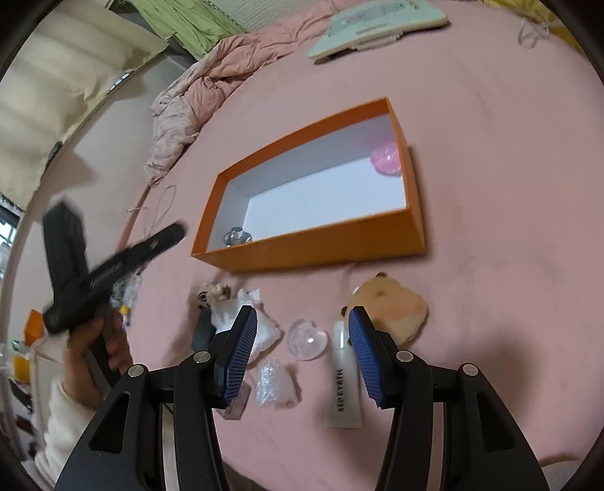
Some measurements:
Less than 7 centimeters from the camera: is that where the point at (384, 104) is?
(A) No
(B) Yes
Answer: (A) No
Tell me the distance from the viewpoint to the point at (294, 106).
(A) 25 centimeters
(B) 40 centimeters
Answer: (B) 40 centimeters
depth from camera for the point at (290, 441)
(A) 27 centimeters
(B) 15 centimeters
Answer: (B) 15 centimeters
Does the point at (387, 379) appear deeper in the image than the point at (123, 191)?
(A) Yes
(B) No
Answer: (B) No
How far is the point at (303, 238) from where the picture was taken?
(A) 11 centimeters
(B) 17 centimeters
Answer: (B) 17 centimeters
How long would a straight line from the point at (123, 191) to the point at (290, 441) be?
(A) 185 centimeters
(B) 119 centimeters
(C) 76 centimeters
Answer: (B) 119 centimeters
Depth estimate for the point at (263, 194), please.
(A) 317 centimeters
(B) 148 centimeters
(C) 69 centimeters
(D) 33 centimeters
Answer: (D) 33 centimeters
